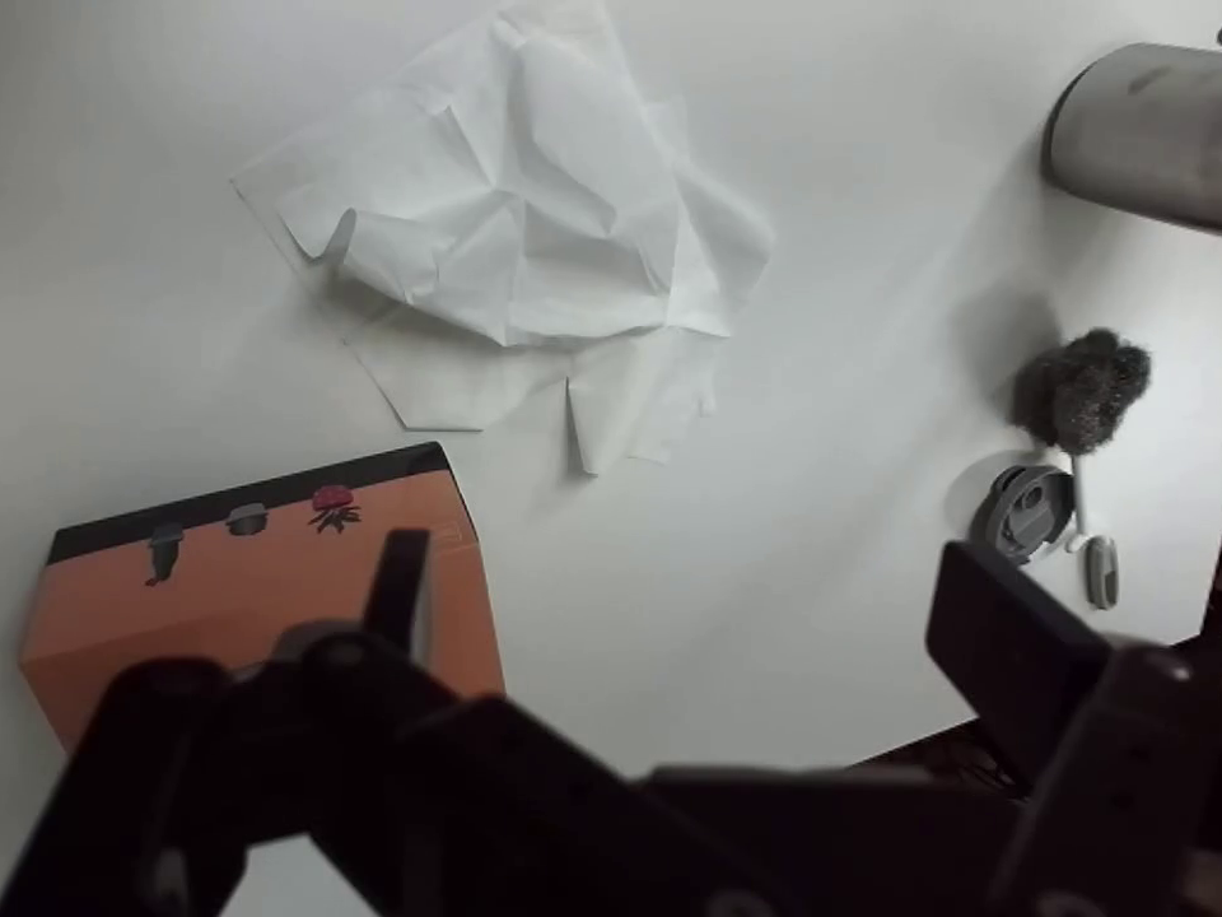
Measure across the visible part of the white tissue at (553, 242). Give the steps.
Physical span ≈ 22.7 cm
Edges: (370, 374), (684, 150)
Apparent span = √((684 - 370)² + (374 - 150)²) = 386 px
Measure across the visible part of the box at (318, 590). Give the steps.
Physical span ≈ 23.7 cm
Edges: (25, 638), (481, 564)
Apparent span = √((481 - 25)² + (638 - 564)²) = 462 px
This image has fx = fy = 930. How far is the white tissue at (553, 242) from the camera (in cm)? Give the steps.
Depth = focal length · physical span / apparent span = 930 · 22.7 / 386 = 54.7 cm
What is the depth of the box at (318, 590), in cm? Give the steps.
Depth = focal length · physical span / apparent span = 930 · 23.7 / 462 = 47.7 cm
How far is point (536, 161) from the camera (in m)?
0.512
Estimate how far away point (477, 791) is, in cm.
8.5
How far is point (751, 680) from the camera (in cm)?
79.2
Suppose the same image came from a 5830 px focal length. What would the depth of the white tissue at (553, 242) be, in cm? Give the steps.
Depth = focal length · physical span / apparent span = 5830 · 22.7 / 386 = 342.9 cm
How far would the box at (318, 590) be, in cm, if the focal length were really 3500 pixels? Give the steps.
Depth = focal length · physical span / apparent span = 3500 · 23.7 / 462 = 179.5 cm
